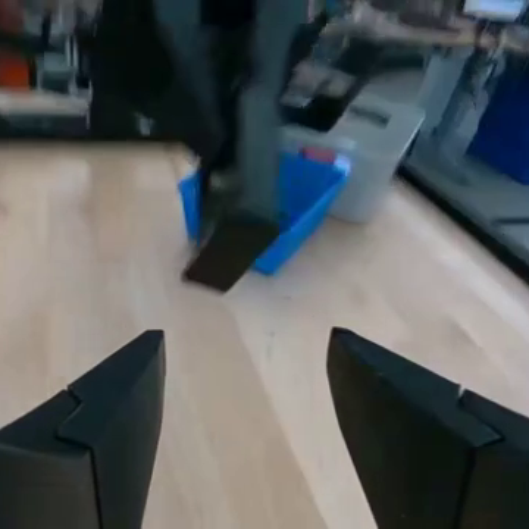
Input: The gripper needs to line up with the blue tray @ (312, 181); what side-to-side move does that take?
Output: Compared with the fingertips, the blue tray @ (312, 181) sits off to the side by 10.6 cm to the right.
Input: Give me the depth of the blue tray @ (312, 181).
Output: Measured from the camera, the blue tray @ (312, 181) is 49.4 cm away.
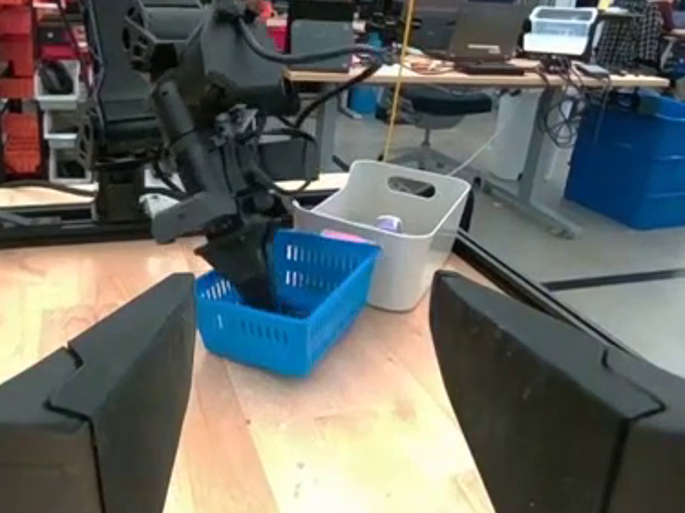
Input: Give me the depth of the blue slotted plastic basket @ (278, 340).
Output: Measured from the camera, the blue slotted plastic basket @ (278, 340) is 42.3 cm away.
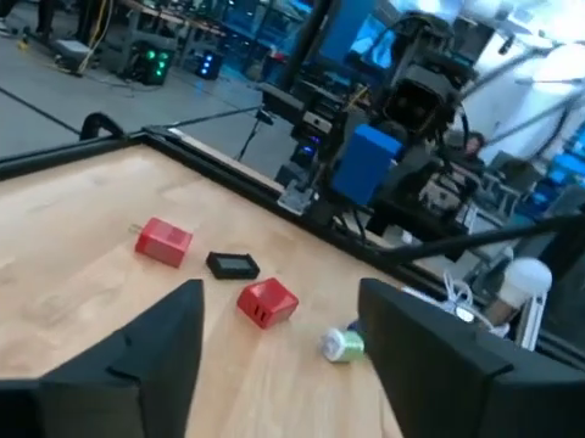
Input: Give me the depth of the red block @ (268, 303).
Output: Measured from the camera, the red block @ (268, 303) is 43.1 cm away.
